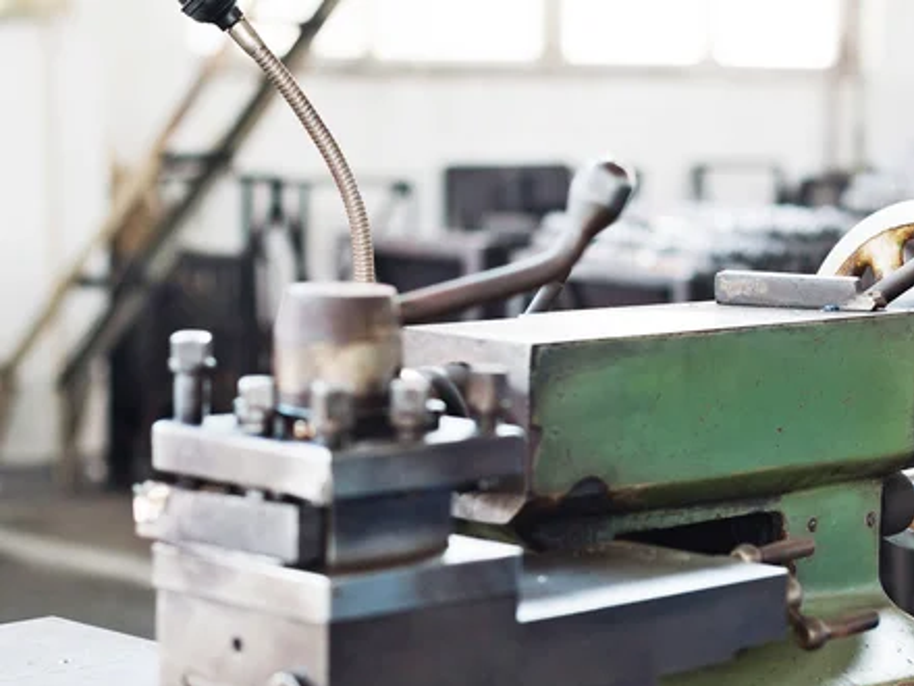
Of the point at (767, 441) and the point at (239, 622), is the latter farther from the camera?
no
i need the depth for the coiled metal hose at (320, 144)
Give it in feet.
6.7
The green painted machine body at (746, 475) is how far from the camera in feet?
6.9
